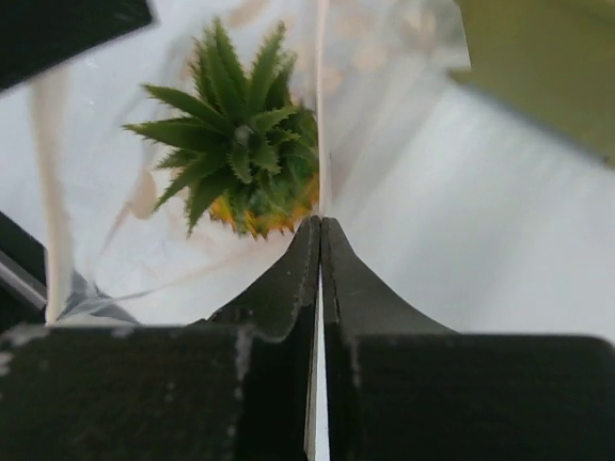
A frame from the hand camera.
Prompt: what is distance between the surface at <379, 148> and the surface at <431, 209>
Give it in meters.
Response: 0.081

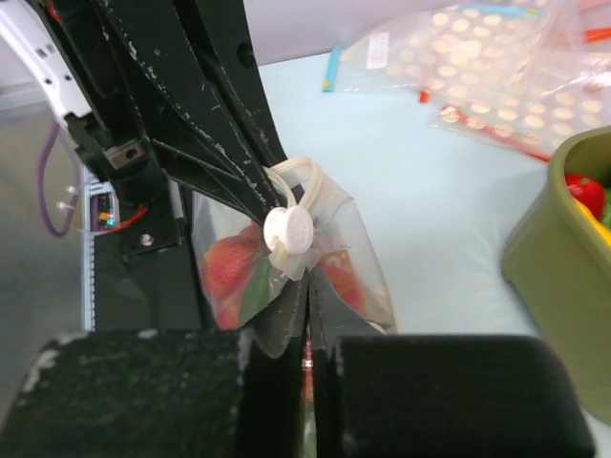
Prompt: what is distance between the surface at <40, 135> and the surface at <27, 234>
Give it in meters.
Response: 0.188

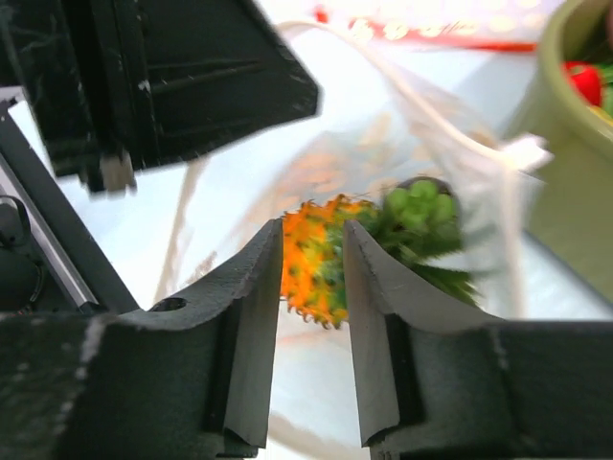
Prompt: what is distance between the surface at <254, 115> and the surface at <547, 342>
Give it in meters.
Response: 0.129

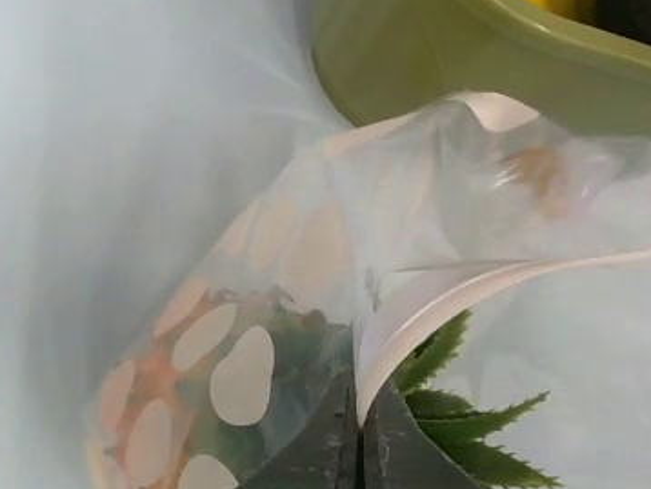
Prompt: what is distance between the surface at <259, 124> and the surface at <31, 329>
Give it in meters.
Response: 0.156

